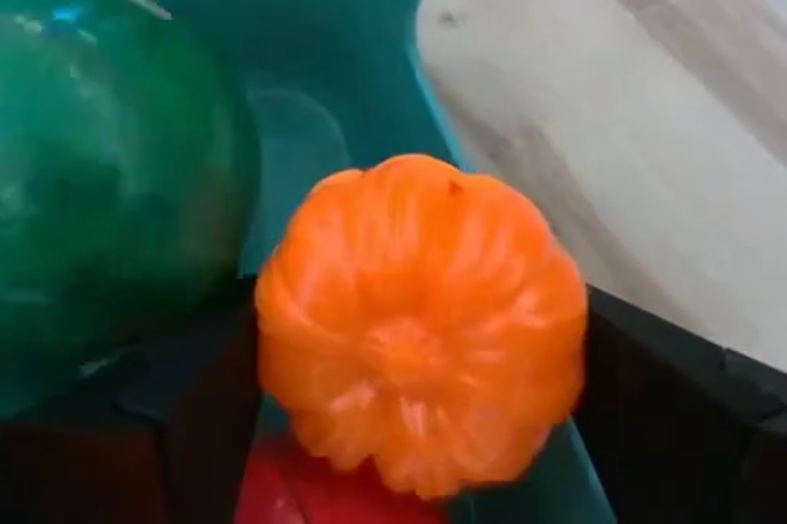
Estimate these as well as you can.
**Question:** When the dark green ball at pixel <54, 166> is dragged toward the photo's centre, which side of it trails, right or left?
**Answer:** left

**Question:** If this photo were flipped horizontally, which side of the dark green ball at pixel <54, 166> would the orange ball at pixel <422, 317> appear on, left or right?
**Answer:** left

